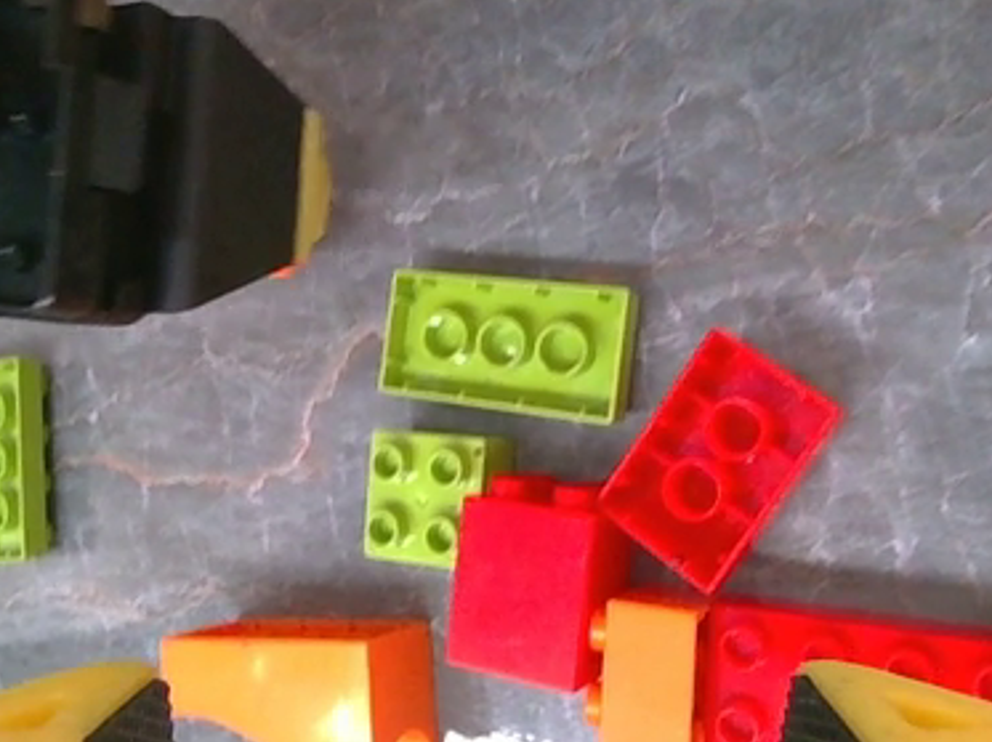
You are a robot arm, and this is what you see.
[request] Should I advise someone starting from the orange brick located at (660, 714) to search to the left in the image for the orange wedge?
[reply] Yes
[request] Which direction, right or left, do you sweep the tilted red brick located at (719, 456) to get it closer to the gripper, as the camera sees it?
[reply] Left
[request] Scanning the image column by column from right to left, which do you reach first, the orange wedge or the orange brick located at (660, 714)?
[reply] The orange brick
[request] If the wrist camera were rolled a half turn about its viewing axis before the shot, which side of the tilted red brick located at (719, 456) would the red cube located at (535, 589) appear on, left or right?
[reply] Right
